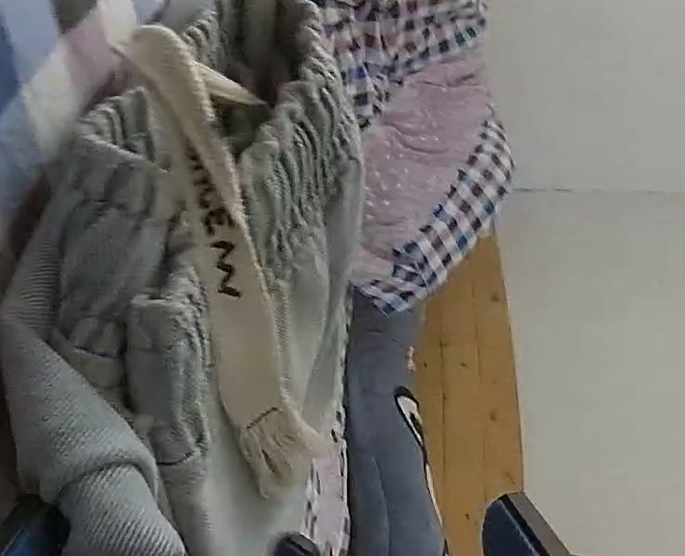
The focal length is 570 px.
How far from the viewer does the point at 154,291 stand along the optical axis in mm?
125

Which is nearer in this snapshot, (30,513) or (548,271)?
(30,513)

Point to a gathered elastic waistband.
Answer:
(310, 138)

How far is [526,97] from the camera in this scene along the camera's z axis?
5.169 ft

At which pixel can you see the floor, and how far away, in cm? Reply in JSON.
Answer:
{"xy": [468, 398], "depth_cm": 137.2}

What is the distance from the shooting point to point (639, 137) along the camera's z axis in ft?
5.400

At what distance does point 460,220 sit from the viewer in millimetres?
1079

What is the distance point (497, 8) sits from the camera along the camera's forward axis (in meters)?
1.355

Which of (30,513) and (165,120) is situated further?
(165,120)

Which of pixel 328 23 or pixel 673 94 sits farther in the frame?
pixel 673 94

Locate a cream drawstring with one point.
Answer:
[227, 259]

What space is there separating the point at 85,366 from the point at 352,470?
874mm

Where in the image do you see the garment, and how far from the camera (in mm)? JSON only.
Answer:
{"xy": [88, 444], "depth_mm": 98}

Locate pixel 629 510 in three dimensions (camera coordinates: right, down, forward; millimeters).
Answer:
(728, 541, 1197)

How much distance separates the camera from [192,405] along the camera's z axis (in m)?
0.132

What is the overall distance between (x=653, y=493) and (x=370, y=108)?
113.7cm

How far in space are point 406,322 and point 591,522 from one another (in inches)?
26.25

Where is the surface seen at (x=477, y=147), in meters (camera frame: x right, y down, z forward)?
(0.277, -0.267, 1.120)

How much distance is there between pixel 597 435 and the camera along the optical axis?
132.2cm

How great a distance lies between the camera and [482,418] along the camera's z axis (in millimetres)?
1338

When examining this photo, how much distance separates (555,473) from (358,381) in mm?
598
